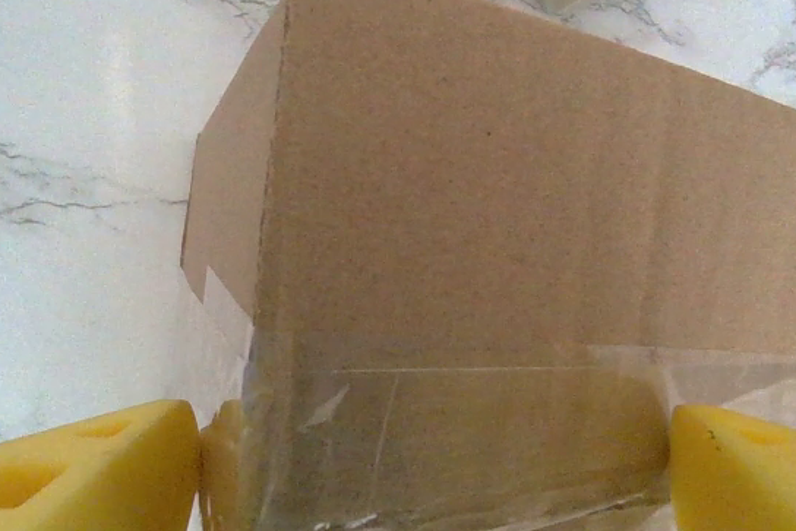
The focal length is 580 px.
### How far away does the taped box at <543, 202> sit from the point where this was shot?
Approximately 7.4 centimetres.

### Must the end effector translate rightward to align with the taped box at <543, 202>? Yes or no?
Yes.

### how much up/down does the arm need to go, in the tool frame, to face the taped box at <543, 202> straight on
4.2 centimetres up.

